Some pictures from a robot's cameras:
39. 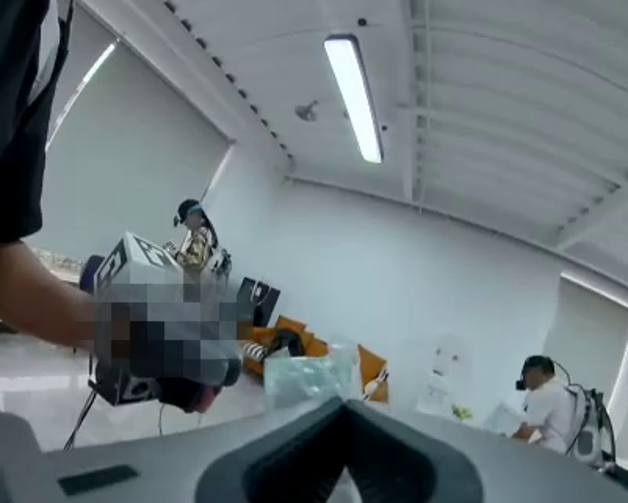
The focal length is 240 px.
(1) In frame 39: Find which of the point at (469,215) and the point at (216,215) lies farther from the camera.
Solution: The point at (216,215) is the more distant one.
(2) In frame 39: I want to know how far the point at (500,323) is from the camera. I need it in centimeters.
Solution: Depth: 215 cm.
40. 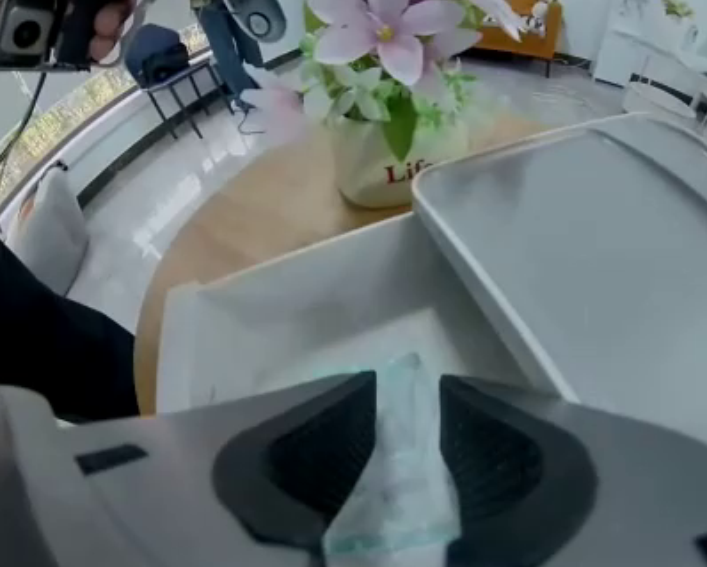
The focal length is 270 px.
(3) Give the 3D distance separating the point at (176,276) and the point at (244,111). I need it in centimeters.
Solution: 195 cm
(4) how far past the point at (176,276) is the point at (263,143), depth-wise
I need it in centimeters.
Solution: My estimate is 109 cm.
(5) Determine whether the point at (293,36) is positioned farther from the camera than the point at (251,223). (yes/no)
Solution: Yes
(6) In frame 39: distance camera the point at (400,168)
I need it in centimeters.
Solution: Depth: 269 cm.
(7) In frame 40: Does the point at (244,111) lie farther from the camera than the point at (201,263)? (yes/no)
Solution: Yes
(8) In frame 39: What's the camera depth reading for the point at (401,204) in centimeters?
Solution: 307 cm, roughly.
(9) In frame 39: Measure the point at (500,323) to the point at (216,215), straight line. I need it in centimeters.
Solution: Roughly 374 cm in a straight line.
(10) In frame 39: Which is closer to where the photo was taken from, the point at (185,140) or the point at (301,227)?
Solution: The point at (185,140) sits closer.
